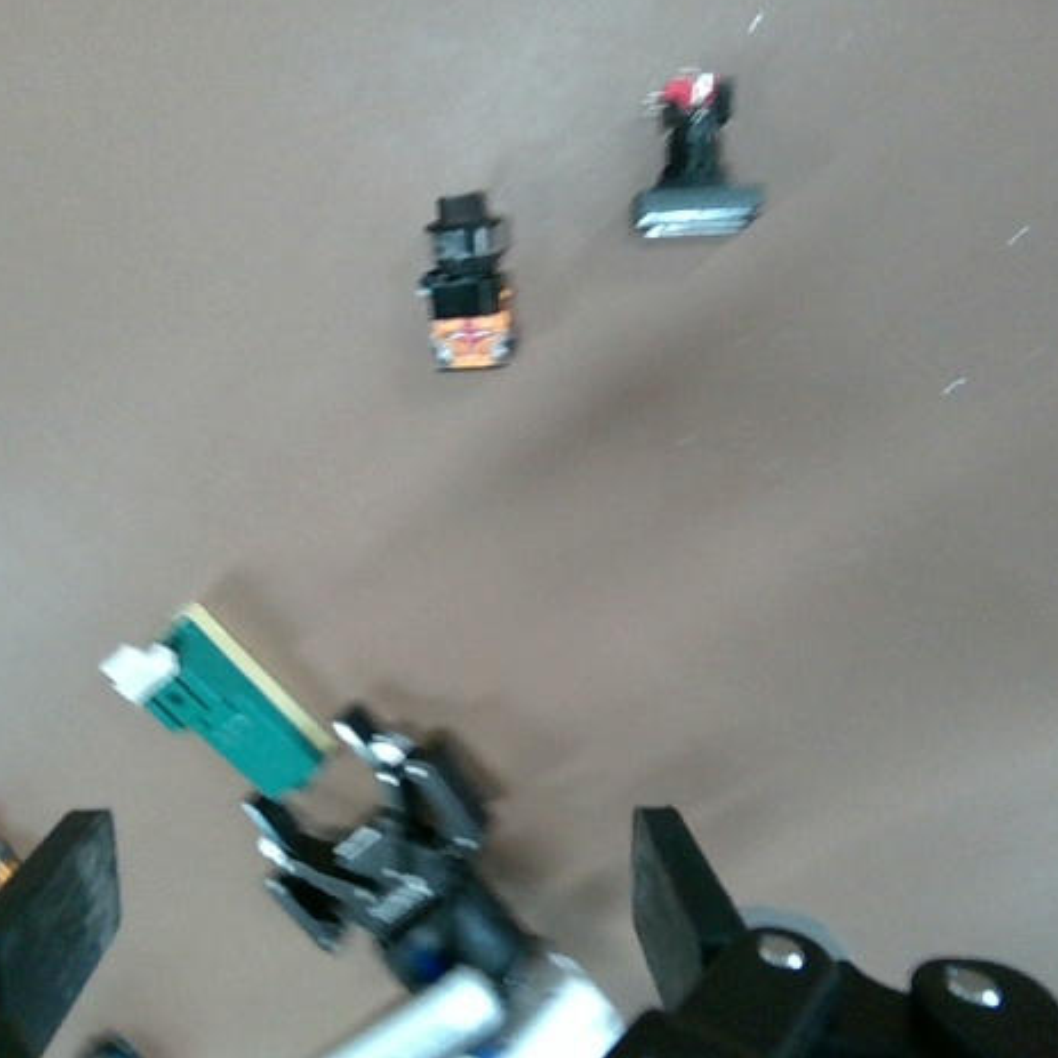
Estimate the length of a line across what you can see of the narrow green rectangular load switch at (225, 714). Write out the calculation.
Actual size ≈ 12.3 cm
Opposite edges: (154, 643), (301, 790)
Size in the image = √((301 - 154)² + (790 - 643)²) = 208 px
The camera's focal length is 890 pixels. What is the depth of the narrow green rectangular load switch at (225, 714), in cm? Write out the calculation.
Depth = focal length · actual size / size in the image = 890 · 12.3 / 208 = 52.6 cm
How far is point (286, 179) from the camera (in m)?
0.420
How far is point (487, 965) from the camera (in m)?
0.488
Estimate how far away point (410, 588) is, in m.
0.490
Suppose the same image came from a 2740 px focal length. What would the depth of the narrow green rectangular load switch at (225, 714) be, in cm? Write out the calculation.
Depth = focal length · actual size / size in the image = 2740 · 12.3 / 208 = 162.0 cm
